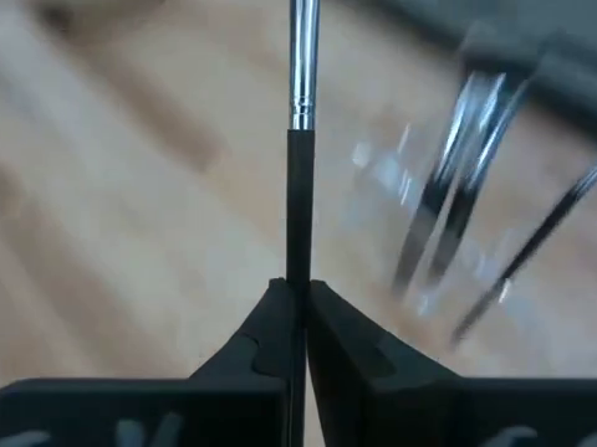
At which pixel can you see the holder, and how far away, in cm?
(442, 234), 23.1 cm

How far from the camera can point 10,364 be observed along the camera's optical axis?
0.219m

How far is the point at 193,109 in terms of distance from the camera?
311mm

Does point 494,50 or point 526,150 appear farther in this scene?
point 526,150

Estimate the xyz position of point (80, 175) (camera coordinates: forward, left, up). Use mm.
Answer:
(278, 158, 35)

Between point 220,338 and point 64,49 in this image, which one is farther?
point 64,49

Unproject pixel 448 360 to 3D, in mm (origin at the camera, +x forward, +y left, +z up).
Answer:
(242, -86, -80)

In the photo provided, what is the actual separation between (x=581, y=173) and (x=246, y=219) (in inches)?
9.54

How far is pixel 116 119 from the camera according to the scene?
0.302 m

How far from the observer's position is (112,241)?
25.8 centimetres

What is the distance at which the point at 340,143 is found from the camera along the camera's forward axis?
30.6 centimetres

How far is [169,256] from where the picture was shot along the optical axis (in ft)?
0.841

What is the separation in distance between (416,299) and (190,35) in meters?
0.286

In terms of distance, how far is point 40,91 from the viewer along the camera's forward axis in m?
0.310

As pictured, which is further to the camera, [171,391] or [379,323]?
[379,323]

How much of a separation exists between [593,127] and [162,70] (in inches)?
13.13

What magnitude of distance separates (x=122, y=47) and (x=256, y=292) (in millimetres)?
249

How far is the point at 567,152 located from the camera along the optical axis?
1.039 feet
